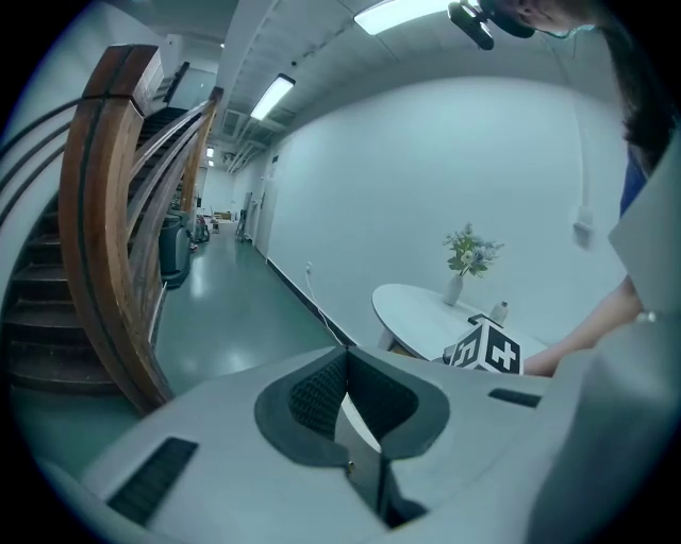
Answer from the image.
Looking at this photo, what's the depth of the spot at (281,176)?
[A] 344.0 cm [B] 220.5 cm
B
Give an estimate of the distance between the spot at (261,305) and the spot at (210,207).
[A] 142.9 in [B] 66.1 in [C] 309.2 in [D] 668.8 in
A
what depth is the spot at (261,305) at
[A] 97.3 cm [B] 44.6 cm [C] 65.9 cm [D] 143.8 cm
D
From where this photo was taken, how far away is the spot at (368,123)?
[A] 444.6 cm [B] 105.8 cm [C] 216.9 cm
B
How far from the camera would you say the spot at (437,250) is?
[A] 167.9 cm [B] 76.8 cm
B
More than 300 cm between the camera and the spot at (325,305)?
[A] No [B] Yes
A
